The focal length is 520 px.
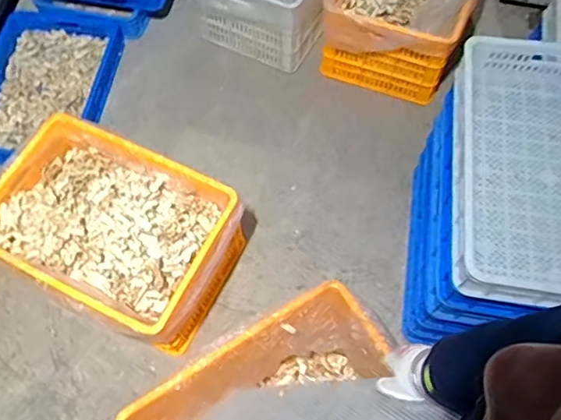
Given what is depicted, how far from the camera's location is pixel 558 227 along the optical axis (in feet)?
3.59

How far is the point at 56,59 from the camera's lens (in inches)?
77.96

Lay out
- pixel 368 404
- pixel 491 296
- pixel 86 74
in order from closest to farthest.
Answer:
pixel 368 404 < pixel 491 296 < pixel 86 74

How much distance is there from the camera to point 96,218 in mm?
1390

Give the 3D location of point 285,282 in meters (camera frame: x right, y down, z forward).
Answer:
(0.016, 0.220, 1.589)

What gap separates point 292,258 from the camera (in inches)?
63.89

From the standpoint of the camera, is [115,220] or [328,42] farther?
[328,42]

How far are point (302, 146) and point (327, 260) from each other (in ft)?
1.52

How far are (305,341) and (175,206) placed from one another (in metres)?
0.49

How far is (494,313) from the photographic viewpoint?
1094 mm

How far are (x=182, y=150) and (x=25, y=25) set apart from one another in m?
0.84

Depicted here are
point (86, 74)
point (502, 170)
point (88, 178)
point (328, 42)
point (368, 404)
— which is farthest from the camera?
point (86, 74)

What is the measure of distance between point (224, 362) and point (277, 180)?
0.80 meters

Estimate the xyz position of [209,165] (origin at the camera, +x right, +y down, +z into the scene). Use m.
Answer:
(-0.249, -0.155, 1.834)

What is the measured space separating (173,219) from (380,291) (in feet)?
2.08

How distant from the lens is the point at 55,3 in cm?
203.1

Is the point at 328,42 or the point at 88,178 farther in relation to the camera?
the point at 328,42

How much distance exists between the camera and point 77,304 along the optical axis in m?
1.25

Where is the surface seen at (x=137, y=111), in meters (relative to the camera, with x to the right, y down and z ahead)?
(-0.553, -0.383, 2.026)

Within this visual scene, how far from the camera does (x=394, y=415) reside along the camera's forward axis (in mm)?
735

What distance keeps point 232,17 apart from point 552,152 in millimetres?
1143

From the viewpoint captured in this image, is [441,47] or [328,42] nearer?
[441,47]

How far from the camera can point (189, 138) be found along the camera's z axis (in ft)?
5.93
